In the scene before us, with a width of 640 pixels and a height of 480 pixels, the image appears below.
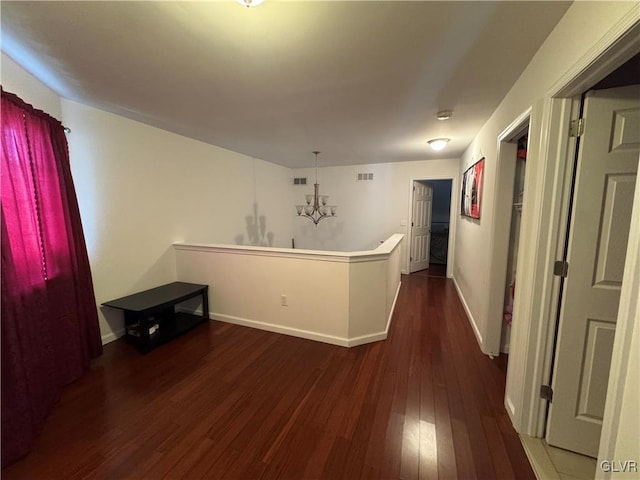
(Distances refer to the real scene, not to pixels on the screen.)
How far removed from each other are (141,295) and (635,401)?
3617 millimetres

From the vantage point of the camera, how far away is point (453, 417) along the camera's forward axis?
1.76 metres

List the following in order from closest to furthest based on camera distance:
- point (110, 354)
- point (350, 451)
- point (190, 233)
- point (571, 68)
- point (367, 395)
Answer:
point (571, 68) → point (350, 451) → point (367, 395) → point (110, 354) → point (190, 233)

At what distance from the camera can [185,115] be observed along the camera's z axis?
2.66m

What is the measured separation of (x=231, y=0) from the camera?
119cm

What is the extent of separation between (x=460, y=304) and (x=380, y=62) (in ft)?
11.3

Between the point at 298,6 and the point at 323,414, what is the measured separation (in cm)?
240

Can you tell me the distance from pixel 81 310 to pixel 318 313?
2.14m

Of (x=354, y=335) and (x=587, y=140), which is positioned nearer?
(x=587, y=140)

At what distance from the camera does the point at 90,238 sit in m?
2.52

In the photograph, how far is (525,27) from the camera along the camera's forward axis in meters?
1.37

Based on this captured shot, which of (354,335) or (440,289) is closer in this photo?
(354,335)

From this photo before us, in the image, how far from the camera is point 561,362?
57.5 inches

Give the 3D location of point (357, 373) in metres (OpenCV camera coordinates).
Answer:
(0.33, 1.16, 2.24)

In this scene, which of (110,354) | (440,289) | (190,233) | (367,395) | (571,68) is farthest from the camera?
(440,289)

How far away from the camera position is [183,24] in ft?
4.40

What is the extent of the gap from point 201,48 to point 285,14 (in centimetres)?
59

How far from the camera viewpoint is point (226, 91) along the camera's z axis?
2.10 metres

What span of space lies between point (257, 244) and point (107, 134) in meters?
2.91

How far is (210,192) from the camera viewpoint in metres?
3.93

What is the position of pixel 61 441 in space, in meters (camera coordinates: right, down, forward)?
(-1.59, 1.24, 1.58)

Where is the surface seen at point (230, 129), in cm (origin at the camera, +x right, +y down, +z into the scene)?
(-109, -135, 313)

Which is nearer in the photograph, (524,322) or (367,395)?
(524,322)
